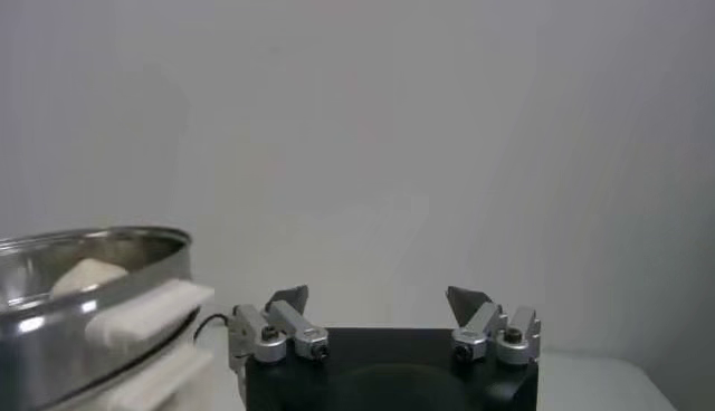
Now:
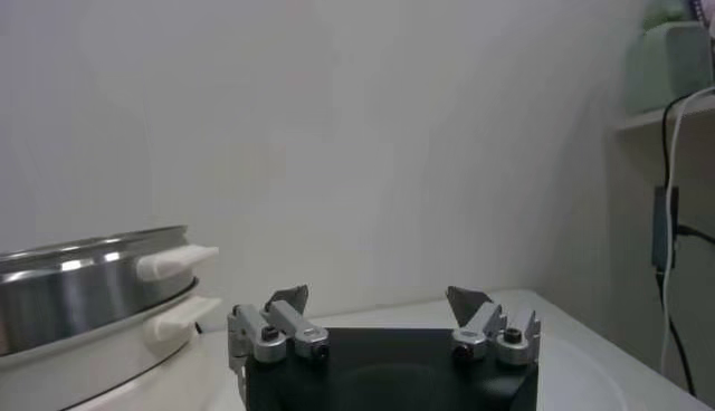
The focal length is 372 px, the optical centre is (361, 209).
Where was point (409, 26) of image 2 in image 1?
out of view
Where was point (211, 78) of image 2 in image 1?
[259, 37]
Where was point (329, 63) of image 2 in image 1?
[408, 24]
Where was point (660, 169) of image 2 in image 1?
out of view
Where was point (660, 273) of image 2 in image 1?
out of view
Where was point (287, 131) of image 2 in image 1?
[344, 112]
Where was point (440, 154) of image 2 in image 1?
[546, 165]
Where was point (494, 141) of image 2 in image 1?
[632, 155]
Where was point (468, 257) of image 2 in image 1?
[560, 305]
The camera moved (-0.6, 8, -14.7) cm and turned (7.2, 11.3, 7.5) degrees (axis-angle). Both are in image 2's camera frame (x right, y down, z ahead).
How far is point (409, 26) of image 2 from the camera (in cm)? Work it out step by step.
Same point in image 1: out of view, so can't triangulate
Depth by eye ~ 64.4 cm
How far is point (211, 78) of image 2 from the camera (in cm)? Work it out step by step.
Same point in image 1: (259, 37)
Lens distortion: small
Corrected for the turn = (259, 37) rotated by (-7.2, -11.3, -7.5) degrees = (162, 99)
Parallax in x = 162 - 211 = -49 px
Pixels from centre = 162 - 361 = -199 px
Depth = (focal length * move right - pixels from centre * move ahead) / parallax = (372 * (-0.6) - (-199) * (-14.7)) / (-49) = (-223.2 - 2925.3) / (-49) = -3148.5 / (-49) = 64.3 cm
